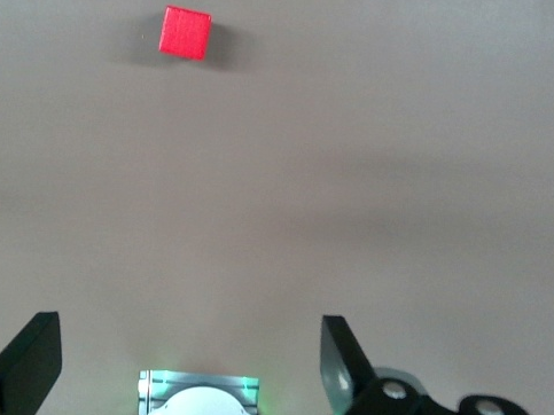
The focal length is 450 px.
<question>How far must you still advance to be level with the red block seen at (186, 34)? Give it in centimetres.</question>
<answer>~36.2 centimetres</answer>
<question>In the picture from the camera on the wrist, what's the up/down difference between the red block seen at (186, 34) and the gripper's direction line? Give it in centimetres.</question>
<answer>up: 16.6 centimetres</answer>
<question>Compared with the jaws, is the red block seen at (186, 34) on the left or the right?</question>
<answer>left</answer>
